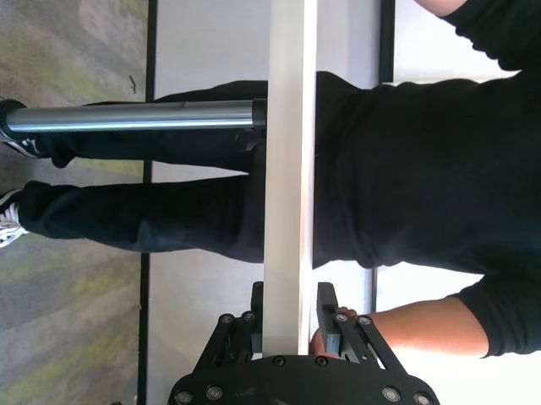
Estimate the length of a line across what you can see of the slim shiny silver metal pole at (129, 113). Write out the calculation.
Real span ≈ 2.7 cm
Edges: (129, 103), (129, 129)
Apparent span = 129 − 103 = 26 px
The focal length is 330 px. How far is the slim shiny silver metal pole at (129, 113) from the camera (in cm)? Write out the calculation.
Depth = focal length × real span / apparent span = 330 × 2.7 / 26 = 34.3 cm
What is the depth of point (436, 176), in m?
0.509
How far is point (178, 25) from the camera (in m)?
1.444
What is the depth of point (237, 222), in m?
0.670
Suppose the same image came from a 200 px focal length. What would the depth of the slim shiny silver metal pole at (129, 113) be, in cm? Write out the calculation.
Depth = focal length × real span / apparent span = 200 × 2.7 / 26 = 20.8 cm
